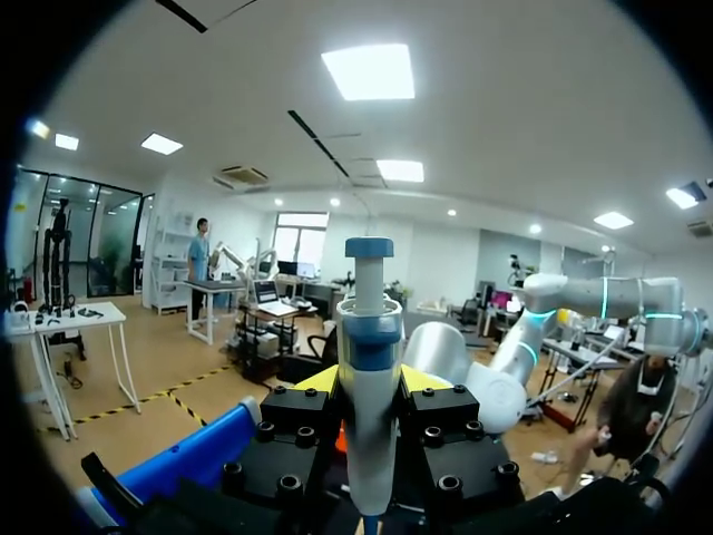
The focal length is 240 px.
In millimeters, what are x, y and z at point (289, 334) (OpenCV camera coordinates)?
(-931, 656, 2610)

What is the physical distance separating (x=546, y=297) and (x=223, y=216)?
18.478 feet

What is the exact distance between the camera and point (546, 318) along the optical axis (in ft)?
1.567

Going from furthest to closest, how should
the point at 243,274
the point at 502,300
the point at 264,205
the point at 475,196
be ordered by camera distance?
the point at 264,205, the point at 502,300, the point at 475,196, the point at 243,274

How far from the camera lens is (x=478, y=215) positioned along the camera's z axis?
4.099 metres

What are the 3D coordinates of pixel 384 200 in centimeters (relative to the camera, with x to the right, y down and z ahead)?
(29.9, -145.5, 420.0)

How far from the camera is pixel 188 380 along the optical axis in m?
1.582

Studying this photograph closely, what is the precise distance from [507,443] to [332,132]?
134.56 inches

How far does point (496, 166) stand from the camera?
2.304 metres

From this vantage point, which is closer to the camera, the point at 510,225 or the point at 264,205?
the point at 510,225

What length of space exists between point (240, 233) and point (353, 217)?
9.311 ft

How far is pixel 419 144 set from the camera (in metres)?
2.252

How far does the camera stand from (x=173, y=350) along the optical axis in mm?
1978

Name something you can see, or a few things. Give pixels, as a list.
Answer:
- blue pipette (370,368)

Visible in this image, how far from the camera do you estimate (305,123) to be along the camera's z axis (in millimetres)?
1979

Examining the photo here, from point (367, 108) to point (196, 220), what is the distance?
3992 mm

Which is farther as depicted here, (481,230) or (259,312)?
(481,230)

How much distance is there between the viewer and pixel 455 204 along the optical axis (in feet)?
12.326
